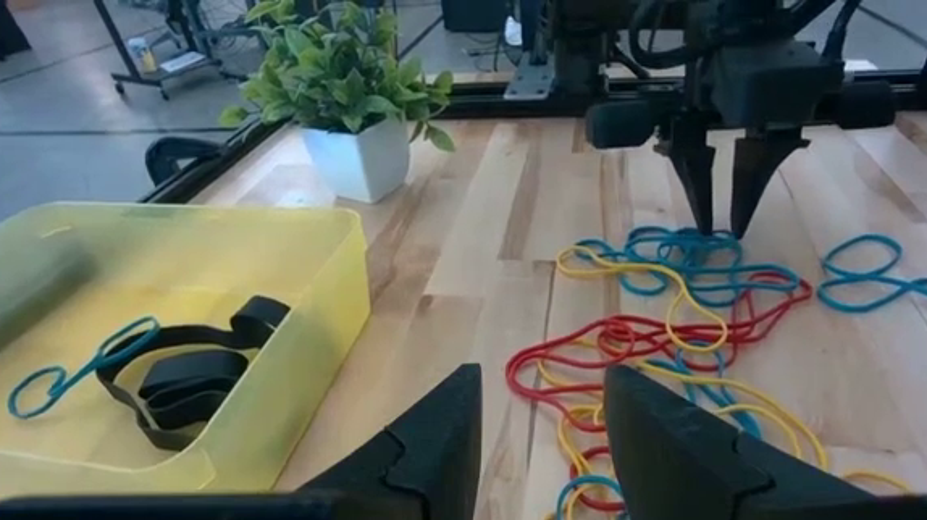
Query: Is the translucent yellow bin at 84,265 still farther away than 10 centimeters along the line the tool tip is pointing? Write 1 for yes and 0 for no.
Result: 1
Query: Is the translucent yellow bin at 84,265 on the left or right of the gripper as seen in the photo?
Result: Left.
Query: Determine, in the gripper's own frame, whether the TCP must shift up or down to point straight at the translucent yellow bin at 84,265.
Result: Down.
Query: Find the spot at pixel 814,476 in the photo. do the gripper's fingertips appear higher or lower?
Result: Higher.
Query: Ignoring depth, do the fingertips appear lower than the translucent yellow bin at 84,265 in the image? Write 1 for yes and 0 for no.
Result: 1.
